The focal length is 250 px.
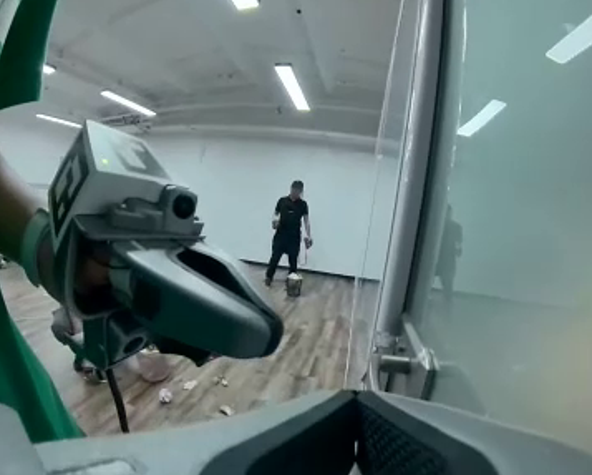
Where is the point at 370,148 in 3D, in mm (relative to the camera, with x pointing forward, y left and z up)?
(4603, -1380, 1746)

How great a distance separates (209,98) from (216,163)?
141.0 cm

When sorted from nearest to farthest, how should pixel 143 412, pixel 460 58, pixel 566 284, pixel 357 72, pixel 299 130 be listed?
pixel 566 284 → pixel 460 58 → pixel 143 412 → pixel 357 72 → pixel 299 130

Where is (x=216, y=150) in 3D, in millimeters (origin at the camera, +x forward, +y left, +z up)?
(5242, 1688, 1806)

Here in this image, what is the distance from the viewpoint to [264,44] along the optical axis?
3.370 m

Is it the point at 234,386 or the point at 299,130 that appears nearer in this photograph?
the point at 234,386

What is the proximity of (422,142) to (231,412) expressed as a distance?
1.649m

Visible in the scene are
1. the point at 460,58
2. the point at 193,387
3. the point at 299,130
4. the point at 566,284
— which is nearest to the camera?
the point at 566,284

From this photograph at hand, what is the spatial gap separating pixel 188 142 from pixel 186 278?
19.903 feet

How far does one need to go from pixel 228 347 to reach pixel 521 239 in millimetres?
219

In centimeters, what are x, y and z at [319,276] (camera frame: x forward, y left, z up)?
(518.4, -46.9, -81.2)

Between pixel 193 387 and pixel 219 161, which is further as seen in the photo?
pixel 219 161

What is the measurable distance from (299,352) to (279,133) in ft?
13.667

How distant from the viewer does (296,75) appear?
292.6cm

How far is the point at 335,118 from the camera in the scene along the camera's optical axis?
4.650 metres

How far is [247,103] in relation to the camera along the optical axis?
4.991m

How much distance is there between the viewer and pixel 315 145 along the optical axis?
4.803 metres

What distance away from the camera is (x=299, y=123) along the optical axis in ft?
15.794

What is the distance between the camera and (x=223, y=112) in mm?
5112

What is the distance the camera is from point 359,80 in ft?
12.652

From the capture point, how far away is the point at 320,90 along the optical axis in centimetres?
446.5

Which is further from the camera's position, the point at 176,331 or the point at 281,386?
the point at 281,386

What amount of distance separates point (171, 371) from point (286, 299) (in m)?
2.045
